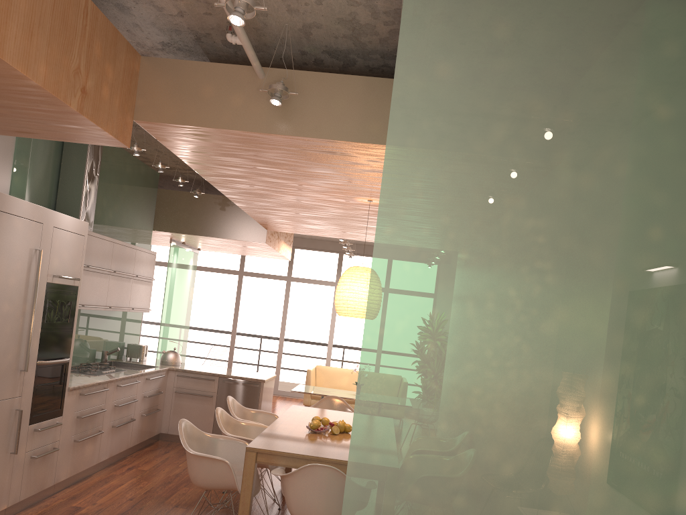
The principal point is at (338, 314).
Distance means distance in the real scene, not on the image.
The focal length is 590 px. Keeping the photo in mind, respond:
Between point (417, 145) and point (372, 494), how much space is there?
1461mm

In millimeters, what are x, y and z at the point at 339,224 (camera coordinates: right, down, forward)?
(8, -1020, 6656)

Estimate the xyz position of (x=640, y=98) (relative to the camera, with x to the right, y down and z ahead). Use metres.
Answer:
(1.23, -0.88, 2.40)

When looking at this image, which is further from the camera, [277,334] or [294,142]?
[277,334]

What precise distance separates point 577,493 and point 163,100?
124 inches

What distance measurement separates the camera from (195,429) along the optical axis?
14.7ft

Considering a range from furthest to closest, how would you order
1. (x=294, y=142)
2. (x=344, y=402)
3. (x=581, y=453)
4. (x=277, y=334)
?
1. (x=277, y=334)
2. (x=344, y=402)
3. (x=294, y=142)
4. (x=581, y=453)

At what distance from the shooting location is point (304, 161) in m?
4.13

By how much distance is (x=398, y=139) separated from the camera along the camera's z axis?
247cm

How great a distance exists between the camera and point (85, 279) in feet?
18.4

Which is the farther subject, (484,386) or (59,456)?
(59,456)

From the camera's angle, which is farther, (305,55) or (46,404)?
(46,404)

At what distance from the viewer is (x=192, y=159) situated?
4.47 metres

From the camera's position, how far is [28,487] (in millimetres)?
4507

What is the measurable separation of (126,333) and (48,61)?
5223 mm

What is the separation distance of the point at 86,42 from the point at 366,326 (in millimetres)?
2082

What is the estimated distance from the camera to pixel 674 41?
239 cm

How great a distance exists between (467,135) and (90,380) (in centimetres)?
431

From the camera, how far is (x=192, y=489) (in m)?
5.50

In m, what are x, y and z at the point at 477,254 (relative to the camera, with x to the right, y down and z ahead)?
(0.57, -0.25, 2.44)

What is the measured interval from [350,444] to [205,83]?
7.96 feet

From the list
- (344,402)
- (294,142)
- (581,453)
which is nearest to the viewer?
(581,453)

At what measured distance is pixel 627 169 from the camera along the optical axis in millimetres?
2397
